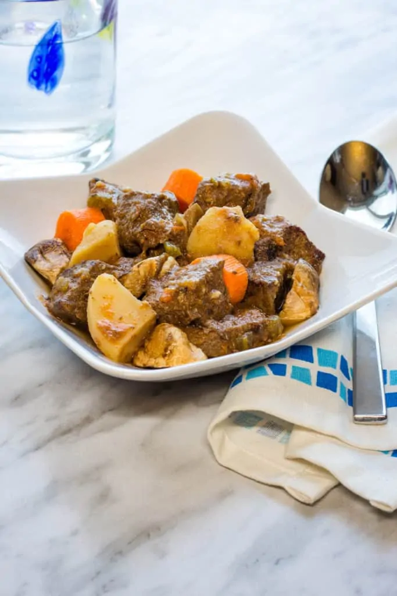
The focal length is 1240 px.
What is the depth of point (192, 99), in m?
0.964
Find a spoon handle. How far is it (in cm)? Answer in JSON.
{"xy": [367, 370], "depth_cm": 61.5}
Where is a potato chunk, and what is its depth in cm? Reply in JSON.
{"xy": [117, 318], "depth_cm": 61.5}
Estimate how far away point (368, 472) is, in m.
0.570
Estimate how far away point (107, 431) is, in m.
0.609
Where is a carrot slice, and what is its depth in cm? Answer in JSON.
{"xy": [231, 276], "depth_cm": 64.8}
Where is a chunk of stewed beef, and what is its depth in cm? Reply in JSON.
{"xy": [236, 332], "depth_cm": 61.6}
